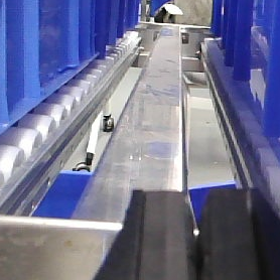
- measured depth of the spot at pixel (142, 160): 252 mm
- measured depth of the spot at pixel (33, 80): 372 mm
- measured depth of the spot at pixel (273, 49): 306 mm
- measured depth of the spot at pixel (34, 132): 363 mm
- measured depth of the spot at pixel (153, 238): 96 mm
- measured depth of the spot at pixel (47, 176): 368 mm
